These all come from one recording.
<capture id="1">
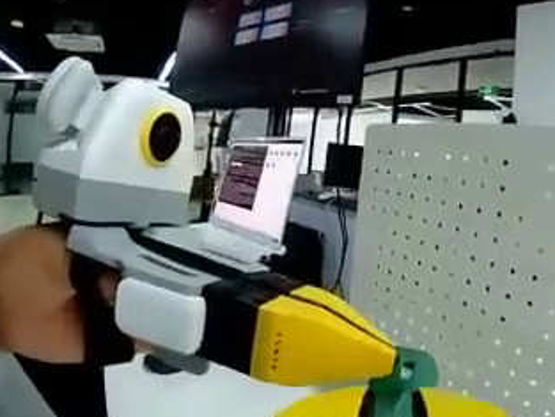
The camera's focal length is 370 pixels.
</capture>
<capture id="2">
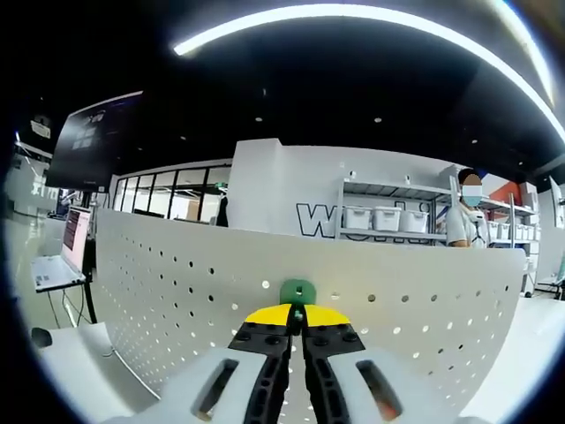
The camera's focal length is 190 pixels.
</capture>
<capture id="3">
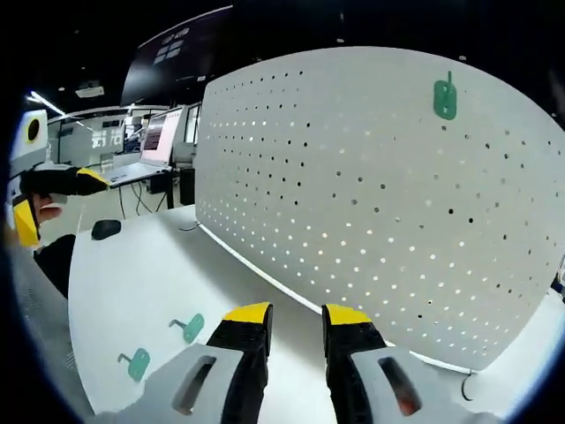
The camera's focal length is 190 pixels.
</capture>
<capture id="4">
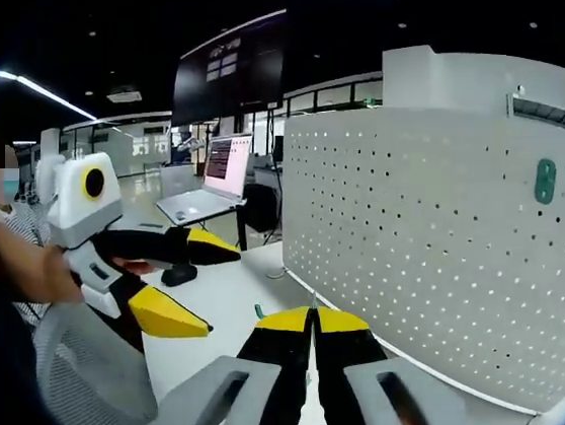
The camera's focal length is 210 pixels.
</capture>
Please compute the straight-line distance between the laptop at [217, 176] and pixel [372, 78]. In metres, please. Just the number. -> 3.63
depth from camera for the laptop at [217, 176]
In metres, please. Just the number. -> 0.85
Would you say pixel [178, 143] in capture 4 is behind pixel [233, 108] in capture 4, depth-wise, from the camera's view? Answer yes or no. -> yes
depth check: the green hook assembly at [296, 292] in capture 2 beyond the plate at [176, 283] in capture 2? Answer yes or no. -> no
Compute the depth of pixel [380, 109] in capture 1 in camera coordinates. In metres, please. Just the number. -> 4.70
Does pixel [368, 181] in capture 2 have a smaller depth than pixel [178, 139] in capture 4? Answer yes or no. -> yes
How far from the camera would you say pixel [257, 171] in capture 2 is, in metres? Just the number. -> 2.77
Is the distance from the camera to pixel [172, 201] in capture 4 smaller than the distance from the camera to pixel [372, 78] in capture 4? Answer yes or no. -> yes
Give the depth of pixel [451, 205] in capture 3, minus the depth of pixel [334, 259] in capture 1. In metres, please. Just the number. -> -2.47
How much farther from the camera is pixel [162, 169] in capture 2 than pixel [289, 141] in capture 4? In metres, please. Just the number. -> 3.44
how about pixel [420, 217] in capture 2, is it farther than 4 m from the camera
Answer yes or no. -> no
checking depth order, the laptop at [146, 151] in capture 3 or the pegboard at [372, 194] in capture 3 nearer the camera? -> pegboard
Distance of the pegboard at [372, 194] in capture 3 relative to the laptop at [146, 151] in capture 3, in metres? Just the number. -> 0.94
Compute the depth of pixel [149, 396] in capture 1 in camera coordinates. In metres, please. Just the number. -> 0.45
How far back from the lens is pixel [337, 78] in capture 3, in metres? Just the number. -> 0.17
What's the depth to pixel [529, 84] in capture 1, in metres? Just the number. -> 2.31
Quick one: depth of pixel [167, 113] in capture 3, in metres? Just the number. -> 0.57
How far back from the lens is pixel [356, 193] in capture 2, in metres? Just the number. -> 2.41
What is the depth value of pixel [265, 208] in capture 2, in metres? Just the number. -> 2.65
